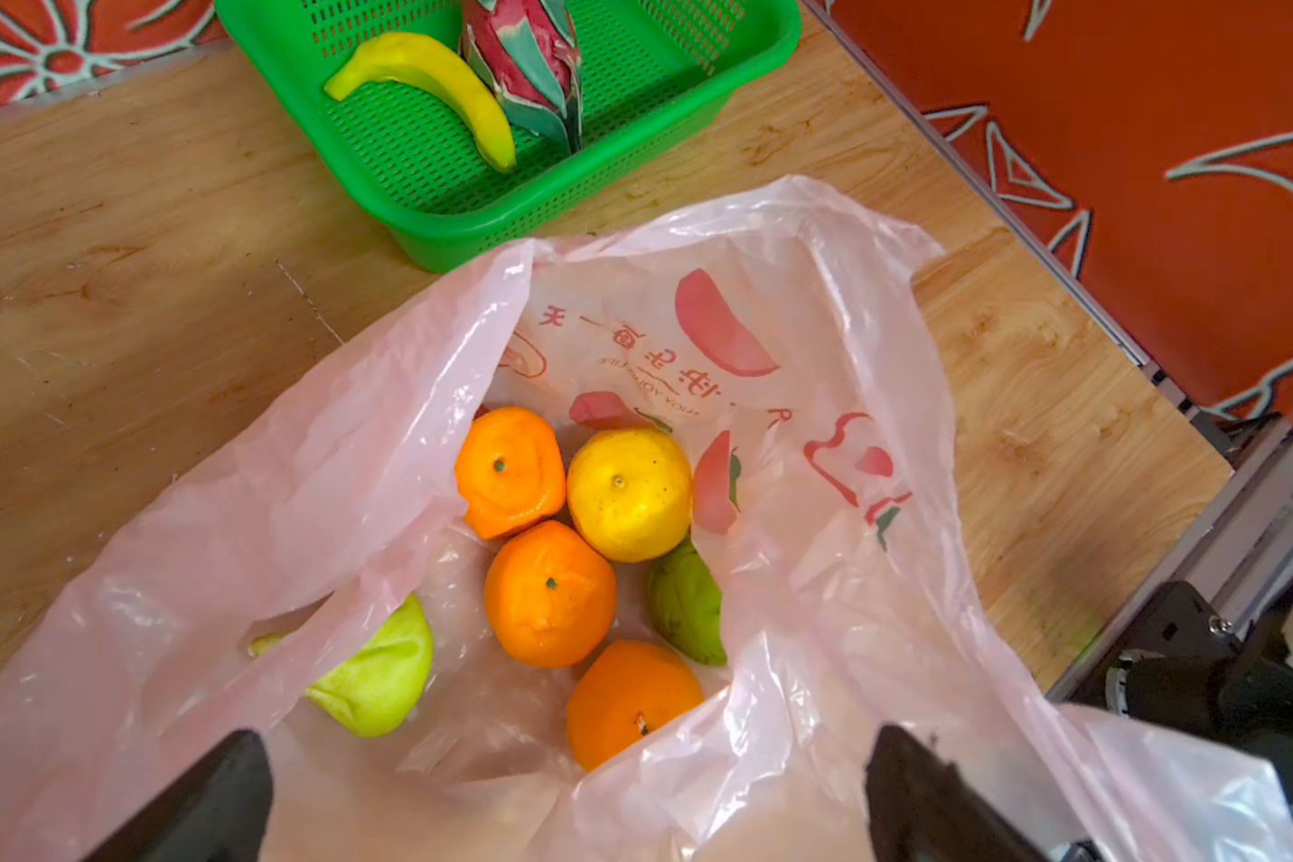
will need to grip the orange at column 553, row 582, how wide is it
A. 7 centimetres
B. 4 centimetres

A. 7 centimetres

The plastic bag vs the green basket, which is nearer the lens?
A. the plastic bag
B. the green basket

A. the plastic bag

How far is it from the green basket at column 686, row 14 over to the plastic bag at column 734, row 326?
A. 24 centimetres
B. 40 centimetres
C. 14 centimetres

B. 40 centimetres

